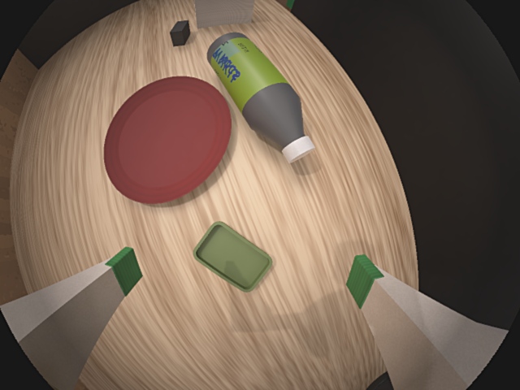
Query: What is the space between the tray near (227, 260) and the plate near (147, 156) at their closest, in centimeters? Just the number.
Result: 3.7
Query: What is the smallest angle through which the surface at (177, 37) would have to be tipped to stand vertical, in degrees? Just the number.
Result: 0
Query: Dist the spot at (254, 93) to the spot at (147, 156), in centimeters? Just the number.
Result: 13.2
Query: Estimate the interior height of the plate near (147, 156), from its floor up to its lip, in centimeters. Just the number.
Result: 1.0
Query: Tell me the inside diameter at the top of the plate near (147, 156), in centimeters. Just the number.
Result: 15.9
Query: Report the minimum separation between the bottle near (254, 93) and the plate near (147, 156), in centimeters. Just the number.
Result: 0.7
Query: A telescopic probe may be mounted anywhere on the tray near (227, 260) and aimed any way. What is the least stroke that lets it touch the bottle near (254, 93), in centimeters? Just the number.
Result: 8.3
